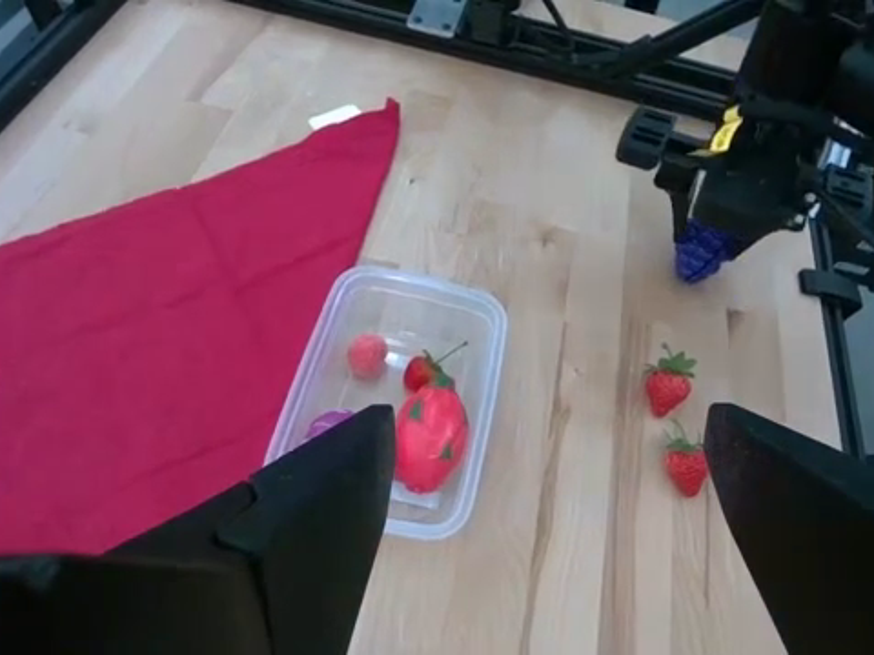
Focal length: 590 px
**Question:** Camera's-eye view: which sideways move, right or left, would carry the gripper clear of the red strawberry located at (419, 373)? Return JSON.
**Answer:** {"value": "right"}

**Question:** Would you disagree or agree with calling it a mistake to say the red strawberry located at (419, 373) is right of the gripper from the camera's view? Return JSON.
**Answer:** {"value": "agree"}

